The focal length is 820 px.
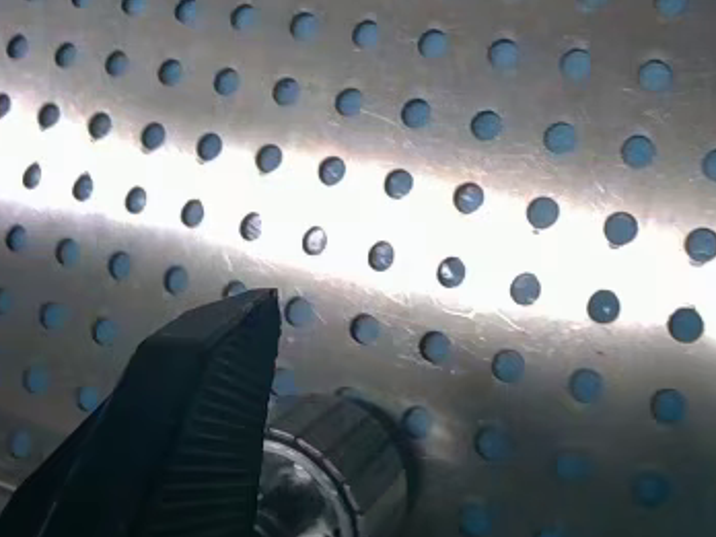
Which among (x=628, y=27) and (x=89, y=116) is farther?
(x=89, y=116)

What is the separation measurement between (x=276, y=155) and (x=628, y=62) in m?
0.09

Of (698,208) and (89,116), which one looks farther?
(89,116)

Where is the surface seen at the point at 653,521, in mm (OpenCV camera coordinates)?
(63, 54, 172)

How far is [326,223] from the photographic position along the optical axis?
201 millimetres

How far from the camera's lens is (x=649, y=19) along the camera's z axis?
0.18 m

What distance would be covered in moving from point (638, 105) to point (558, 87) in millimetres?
19

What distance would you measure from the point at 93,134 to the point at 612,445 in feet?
0.52

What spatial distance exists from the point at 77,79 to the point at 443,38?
105 millimetres

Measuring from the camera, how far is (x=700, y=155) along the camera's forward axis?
0.17 metres

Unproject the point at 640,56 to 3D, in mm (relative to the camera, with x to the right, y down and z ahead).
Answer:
(64, -48, 176)

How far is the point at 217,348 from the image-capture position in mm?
83

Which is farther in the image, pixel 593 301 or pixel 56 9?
pixel 56 9

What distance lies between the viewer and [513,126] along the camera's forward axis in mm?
186

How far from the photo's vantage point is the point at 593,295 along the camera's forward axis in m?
0.18

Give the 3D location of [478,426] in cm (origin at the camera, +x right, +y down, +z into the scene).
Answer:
(2.8, 3.6, 18.6)

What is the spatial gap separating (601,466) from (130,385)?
0.13 m

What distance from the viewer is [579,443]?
0.18 m

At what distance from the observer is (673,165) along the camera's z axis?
6.82 inches

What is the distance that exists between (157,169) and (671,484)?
14.8cm

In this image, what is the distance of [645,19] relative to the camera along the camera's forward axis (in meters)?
0.18
